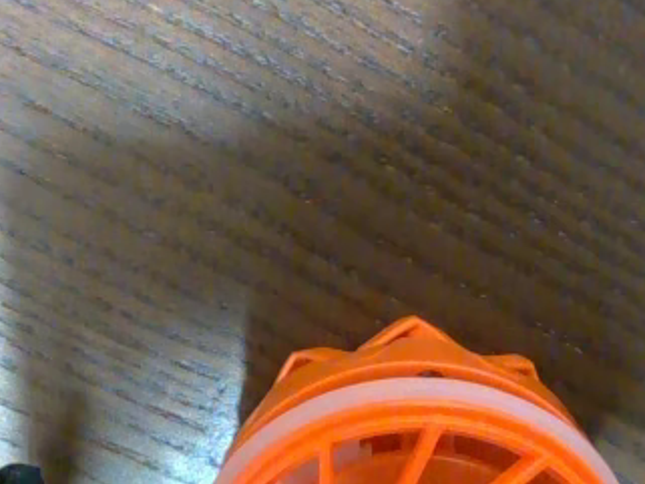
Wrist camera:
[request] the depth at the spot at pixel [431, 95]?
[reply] It's roughly 3.2 in from the lens.
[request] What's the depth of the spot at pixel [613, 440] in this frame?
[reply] It's about 3.6 in away.
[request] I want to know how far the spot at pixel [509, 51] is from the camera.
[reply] Its depth is about 3.1 in.
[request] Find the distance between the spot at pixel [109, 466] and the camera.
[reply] It's roughly 3.8 in from the lens.
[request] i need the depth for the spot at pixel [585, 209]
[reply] 3.3 in, roughly.
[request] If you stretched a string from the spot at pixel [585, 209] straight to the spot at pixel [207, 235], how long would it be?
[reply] ~2.0 in
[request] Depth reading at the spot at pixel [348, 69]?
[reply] 3.2 in, roughly.
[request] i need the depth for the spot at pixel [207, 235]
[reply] Close to 3.4 in.
